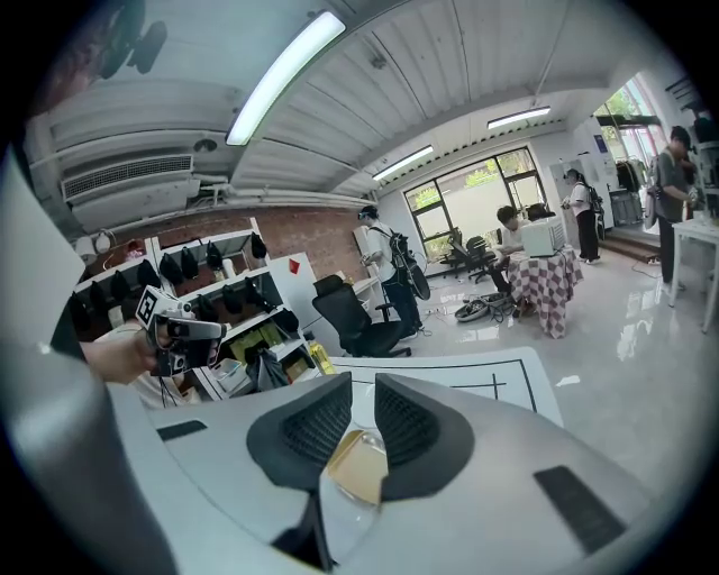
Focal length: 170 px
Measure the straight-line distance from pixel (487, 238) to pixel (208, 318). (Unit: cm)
Roughly 566.2 cm in a straight line.
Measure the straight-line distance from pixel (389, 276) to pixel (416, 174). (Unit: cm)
Roughly 376.1 cm in a straight line.
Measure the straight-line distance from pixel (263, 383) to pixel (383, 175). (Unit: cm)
Roughly 364.4 cm in a straight line.
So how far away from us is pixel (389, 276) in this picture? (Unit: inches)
Estimated at 80.3 in.
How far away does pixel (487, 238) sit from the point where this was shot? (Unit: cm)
392.4 cm from the camera.
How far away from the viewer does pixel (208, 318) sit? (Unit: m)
Somewhere near 1.138 m.
